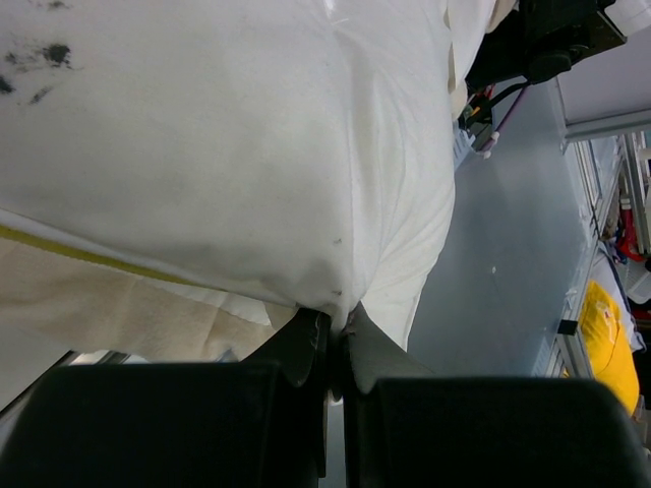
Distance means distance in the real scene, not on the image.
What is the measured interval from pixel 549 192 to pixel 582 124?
0.523 ft

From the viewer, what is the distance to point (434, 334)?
394mm

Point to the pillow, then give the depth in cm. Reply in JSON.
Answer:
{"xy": [224, 142], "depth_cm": 10.9}

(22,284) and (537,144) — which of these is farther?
(537,144)

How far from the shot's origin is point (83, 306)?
186mm

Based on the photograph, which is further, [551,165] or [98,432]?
[551,165]

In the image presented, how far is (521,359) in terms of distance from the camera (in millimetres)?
543

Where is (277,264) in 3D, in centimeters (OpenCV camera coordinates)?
(-1.5, 0.6, 11.3)

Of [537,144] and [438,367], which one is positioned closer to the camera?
[438,367]

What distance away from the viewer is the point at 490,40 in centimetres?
37.1

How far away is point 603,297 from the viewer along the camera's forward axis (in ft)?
5.300

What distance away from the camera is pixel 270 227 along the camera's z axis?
0.113 metres

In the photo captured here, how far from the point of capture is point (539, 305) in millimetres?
594

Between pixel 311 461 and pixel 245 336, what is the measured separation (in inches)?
7.39

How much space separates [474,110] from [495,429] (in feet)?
1.496

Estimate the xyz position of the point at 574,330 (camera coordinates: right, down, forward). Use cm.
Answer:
(39.2, 13.9, 63.4)

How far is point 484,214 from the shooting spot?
471 millimetres

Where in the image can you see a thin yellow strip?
(92,254)

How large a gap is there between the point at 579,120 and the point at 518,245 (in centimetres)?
31.3
